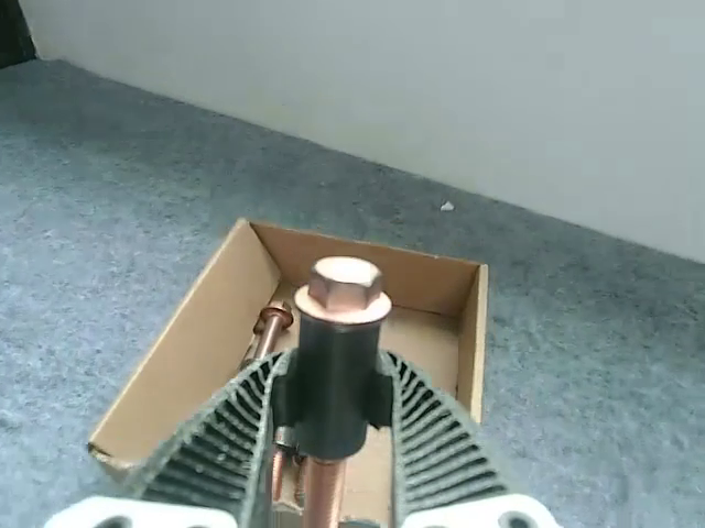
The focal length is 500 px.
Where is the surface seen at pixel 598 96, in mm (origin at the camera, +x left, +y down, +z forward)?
(-157, -113, 335)

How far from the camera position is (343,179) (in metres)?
0.432

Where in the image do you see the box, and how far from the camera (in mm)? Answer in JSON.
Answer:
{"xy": [166, 380], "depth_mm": 233}

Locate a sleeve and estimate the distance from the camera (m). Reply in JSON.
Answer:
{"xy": [328, 389], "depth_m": 0.108}

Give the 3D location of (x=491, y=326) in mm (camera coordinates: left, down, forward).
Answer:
(-81, 39, 316)

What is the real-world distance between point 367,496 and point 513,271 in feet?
0.625

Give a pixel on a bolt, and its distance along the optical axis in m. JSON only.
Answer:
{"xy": [347, 288], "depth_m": 0.100}

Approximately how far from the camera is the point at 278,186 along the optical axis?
0.421m

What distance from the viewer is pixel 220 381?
0.266m

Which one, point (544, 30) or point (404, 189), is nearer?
point (544, 30)

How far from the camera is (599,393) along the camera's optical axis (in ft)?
0.925

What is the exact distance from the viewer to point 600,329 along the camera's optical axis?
317mm

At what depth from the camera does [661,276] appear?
355 millimetres

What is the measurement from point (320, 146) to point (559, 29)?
228mm

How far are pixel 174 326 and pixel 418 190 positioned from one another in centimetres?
24.6

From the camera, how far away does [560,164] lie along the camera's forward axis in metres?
0.375

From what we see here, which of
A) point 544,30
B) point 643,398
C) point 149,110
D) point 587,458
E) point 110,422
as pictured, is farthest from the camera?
point 149,110

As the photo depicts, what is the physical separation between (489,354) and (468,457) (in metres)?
0.222

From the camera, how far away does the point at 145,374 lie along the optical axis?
8.78 inches

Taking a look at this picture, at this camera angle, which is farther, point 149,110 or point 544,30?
point 149,110
